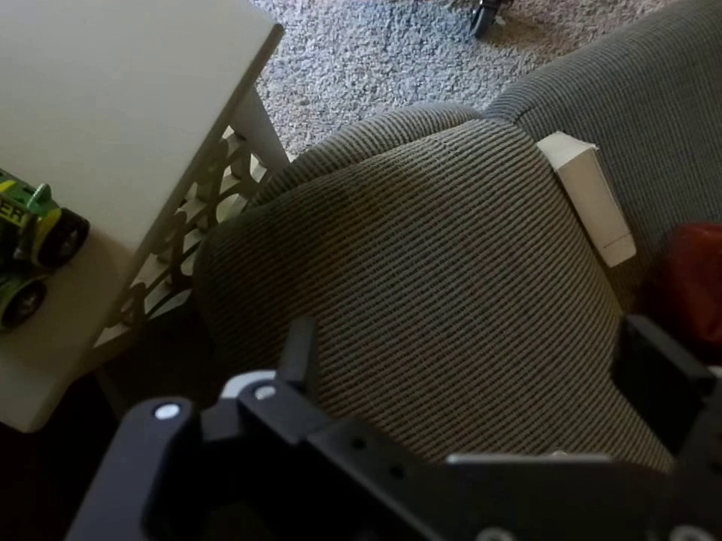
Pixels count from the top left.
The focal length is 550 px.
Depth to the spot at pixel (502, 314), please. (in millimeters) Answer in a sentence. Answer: From the lens, the spot at pixel (502, 314) is about 383 millimeters away.
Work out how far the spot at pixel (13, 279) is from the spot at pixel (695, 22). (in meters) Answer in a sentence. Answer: The segment joining the spot at pixel (13, 279) and the spot at pixel (695, 22) has a length of 0.734 meters.
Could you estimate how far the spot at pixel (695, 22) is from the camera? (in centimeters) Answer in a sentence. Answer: The spot at pixel (695, 22) lies at roughly 64.3 centimeters from the camera.
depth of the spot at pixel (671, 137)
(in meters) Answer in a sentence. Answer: Seen from the camera, the spot at pixel (671, 137) lies at a depth of 0.638 meters.
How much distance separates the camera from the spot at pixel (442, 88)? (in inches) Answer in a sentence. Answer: The camera is separated from the spot at pixel (442, 88) by 41.0 inches.
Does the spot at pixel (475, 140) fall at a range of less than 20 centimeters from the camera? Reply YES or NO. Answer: NO
